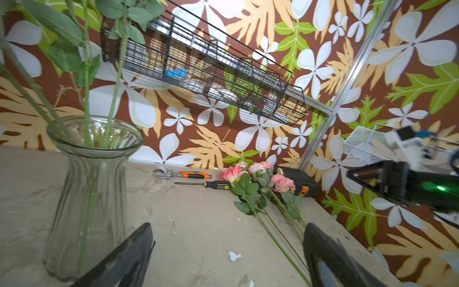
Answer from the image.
Should the TCP slide left or right to align with the vase at 88,229?
A. right
B. left
B. left

The vase at 88,229: still ahead of the fingertips after they advance 0.03 metres in the direction they face?
A. Yes
B. No
A. Yes

